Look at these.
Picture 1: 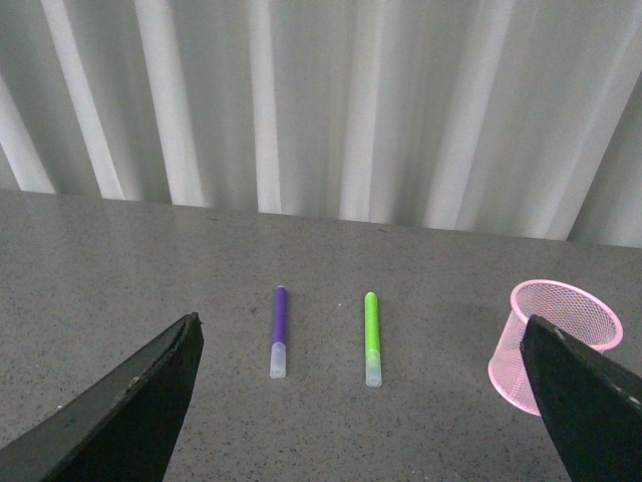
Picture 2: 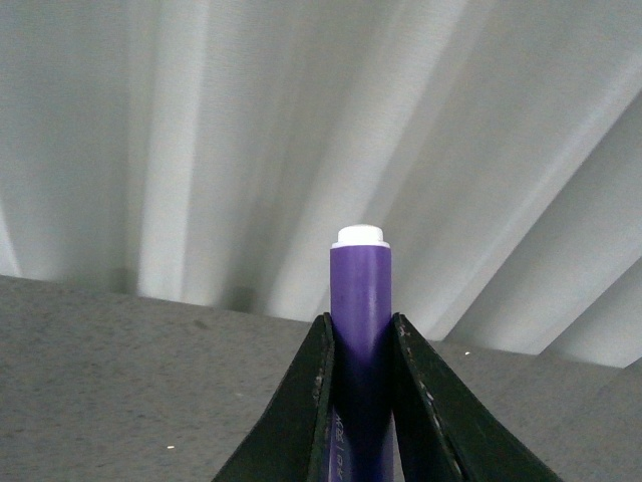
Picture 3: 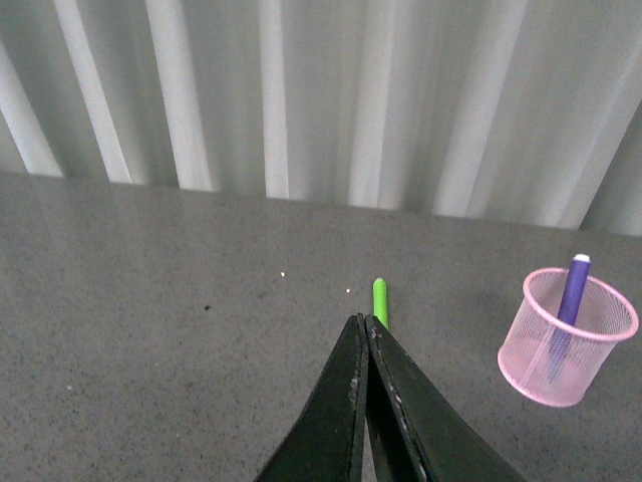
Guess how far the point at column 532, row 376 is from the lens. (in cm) 36.3 cm.
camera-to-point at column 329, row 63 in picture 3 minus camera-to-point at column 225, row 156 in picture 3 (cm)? -10.2 cm.
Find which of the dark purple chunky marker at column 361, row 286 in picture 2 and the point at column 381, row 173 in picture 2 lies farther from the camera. The point at column 381, row 173 in picture 2.
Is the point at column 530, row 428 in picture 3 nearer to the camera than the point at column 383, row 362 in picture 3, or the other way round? The point at column 383, row 362 in picture 3.
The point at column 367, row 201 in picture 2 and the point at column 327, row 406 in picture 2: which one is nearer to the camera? The point at column 327, row 406 in picture 2.
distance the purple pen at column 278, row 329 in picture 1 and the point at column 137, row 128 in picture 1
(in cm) 46.1 cm.
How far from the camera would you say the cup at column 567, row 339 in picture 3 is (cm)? 32.6 cm.
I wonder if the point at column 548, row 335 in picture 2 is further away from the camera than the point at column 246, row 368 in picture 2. Yes.
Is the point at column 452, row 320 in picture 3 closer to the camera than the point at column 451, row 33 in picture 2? No.
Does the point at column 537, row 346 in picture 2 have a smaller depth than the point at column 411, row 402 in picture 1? No.
